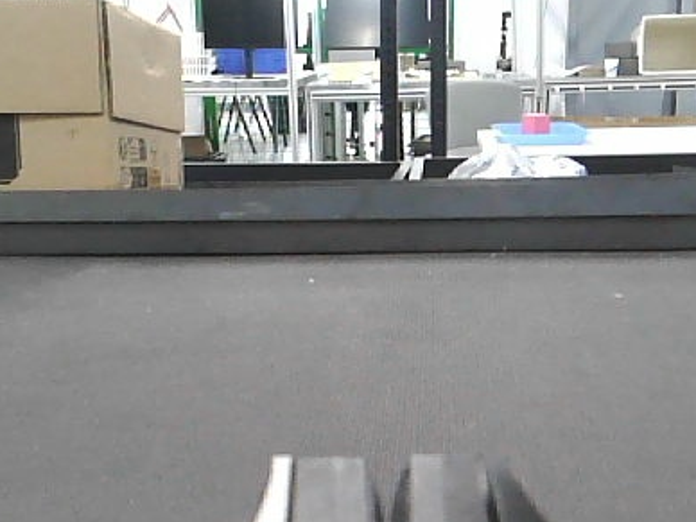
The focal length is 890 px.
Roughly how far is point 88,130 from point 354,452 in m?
0.637

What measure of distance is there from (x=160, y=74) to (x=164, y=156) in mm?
106

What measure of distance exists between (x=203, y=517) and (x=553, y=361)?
0.992 feet

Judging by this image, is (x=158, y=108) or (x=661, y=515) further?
(x=158, y=108)

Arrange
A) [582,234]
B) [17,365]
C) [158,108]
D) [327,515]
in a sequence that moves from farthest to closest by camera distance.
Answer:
[158,108] > [582,234] > [17,365] > [327,515]

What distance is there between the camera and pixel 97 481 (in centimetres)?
51.7

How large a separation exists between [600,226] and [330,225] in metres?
0.297

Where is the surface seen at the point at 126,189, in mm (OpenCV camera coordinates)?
(-263, -85, 1075)

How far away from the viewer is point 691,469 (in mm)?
491

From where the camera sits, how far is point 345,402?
1.989ft

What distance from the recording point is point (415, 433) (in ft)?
1.818

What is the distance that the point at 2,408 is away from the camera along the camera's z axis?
629 mm

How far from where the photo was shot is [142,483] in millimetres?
511

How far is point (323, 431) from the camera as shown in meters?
0.565

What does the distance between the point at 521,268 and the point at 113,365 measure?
42.7 cm

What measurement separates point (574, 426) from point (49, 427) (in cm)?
34.0

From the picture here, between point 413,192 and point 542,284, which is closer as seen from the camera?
point 542,284

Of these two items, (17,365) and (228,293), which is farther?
(228,293)

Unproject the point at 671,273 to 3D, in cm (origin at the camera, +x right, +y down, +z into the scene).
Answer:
(32.0, 1.2, 86.9)

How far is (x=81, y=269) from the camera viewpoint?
983mm

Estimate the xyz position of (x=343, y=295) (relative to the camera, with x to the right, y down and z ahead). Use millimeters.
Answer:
(-4, 33, 853)

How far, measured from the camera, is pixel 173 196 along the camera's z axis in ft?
3.316

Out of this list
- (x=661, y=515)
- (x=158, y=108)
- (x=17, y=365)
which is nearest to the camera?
(x=661, y=515)
